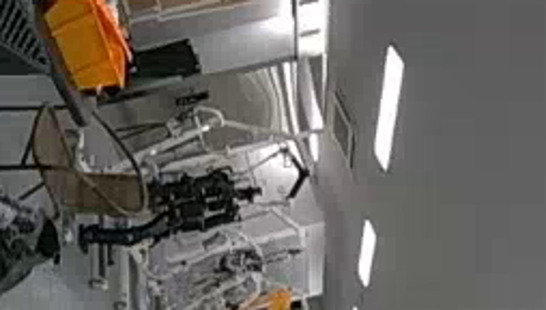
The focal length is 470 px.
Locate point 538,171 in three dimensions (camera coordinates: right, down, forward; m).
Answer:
(1.338, 0.090, 2.547)

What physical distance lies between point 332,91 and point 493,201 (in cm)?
311.7

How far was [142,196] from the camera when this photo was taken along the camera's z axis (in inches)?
86.78

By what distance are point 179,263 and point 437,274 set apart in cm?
270.4

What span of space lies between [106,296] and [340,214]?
3.819 metres

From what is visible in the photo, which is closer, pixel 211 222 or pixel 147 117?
pixel 211 222

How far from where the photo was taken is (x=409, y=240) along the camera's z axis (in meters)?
4.448

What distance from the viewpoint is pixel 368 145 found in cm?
503.1

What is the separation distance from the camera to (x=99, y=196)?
195.4 centimetres

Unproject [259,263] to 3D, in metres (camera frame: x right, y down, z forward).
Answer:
(-0.138, 1.014, 4.308)

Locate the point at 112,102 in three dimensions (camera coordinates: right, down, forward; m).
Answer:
(-1.682, -0.554, 4.783)

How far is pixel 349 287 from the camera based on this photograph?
22.655 feet

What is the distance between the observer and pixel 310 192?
7.442 meters

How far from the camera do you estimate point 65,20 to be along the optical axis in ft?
4.460

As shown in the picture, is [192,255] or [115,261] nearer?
[115,261]

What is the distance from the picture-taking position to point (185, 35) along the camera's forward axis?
19.152 ft

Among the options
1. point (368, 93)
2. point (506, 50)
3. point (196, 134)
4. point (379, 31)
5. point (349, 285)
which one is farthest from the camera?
point (349, 285)

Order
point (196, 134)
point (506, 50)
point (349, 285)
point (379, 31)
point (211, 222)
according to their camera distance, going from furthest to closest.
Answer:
1. point (349, 285)
2. point (379, 31)
3. point (196, 134)
4. point (211, 222)
5. point (506, 50)

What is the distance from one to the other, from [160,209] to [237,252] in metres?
1.150

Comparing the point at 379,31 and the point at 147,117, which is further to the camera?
the point at 147,117

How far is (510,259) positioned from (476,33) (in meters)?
1.349

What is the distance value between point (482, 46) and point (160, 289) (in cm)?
398.2

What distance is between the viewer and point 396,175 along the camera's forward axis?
14.626 feet
